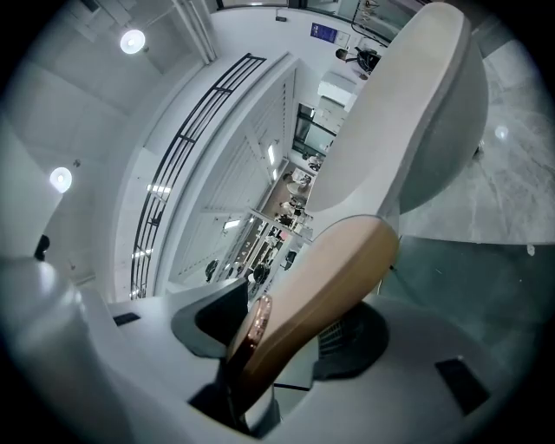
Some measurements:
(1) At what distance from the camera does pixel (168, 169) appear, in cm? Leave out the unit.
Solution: 200.2
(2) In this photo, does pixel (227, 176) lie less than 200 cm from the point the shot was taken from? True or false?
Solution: false
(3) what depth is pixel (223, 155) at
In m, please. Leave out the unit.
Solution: 1.856
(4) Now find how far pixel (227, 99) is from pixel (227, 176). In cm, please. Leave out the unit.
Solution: 156.4
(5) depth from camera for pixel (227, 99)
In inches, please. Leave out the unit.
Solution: 63.6
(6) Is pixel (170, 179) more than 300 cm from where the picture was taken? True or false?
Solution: false
